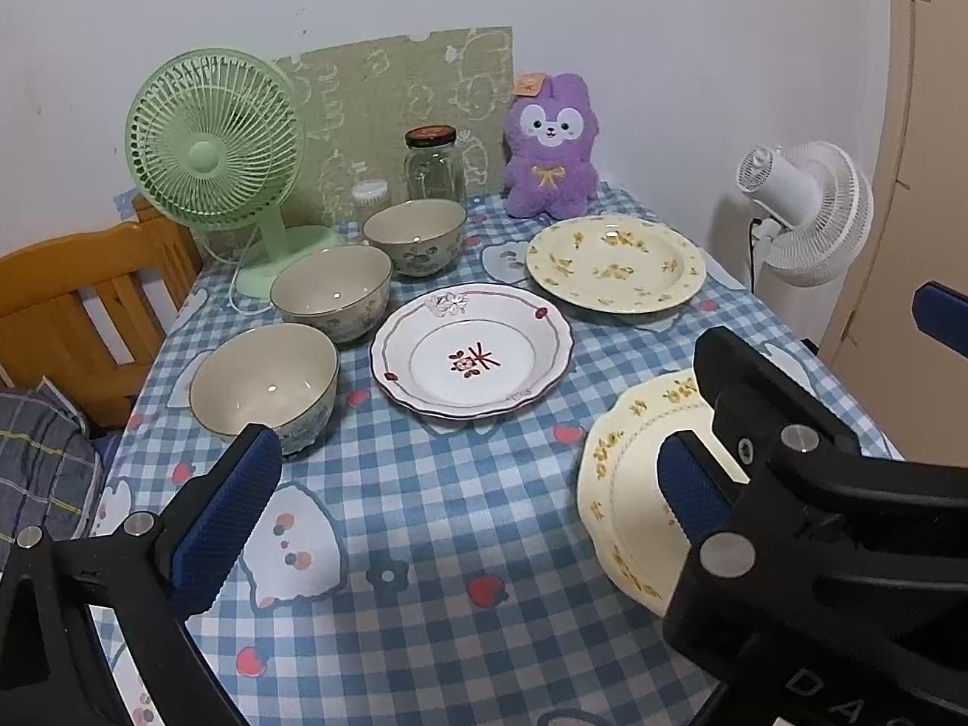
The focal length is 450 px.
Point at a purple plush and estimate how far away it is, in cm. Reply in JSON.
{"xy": [551, 148], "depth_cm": 60.2}
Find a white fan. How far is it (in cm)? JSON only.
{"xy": [806, 215], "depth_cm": 63.9}
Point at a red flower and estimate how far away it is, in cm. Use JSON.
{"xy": [470, 353], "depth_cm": 42.1}
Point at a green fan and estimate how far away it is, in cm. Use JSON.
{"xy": [215, 152], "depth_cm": 39.7}
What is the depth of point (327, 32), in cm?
54.5
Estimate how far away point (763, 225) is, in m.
0.690
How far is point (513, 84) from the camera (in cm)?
64.1
